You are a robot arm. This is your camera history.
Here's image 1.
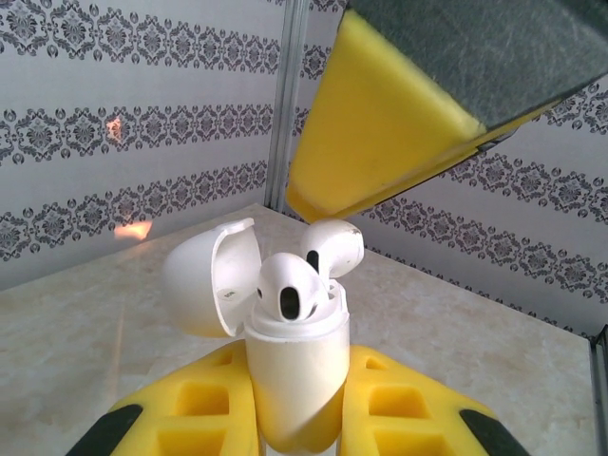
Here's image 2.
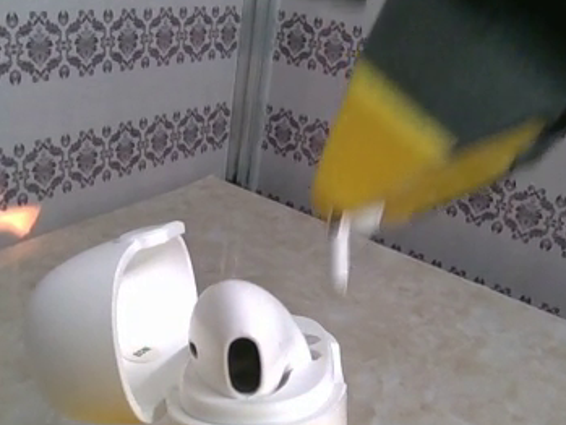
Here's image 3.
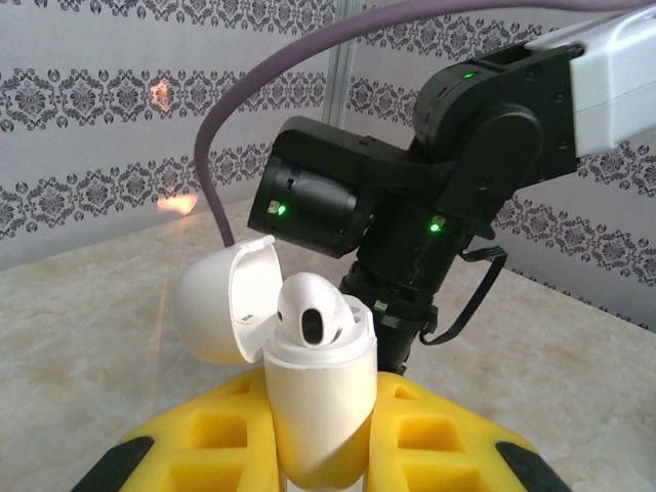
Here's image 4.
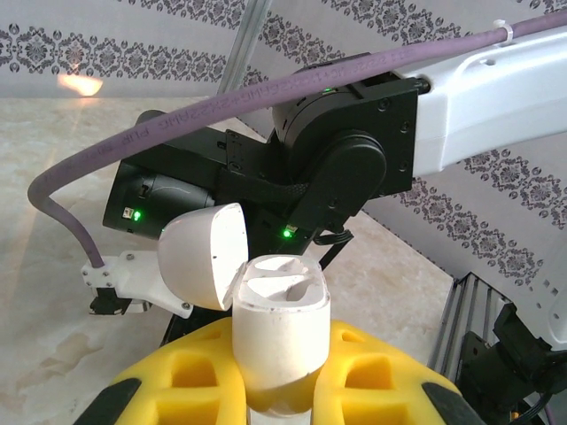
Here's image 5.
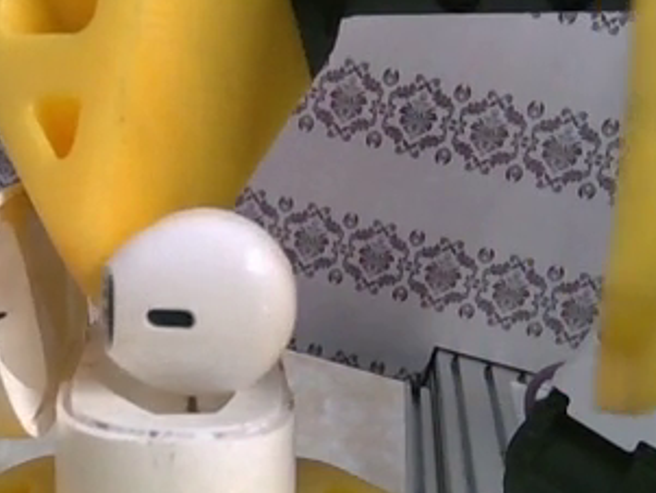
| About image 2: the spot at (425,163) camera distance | 168 mm |
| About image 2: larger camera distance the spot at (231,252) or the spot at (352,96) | the spot at (231,252) |
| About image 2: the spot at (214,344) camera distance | 68 mm |
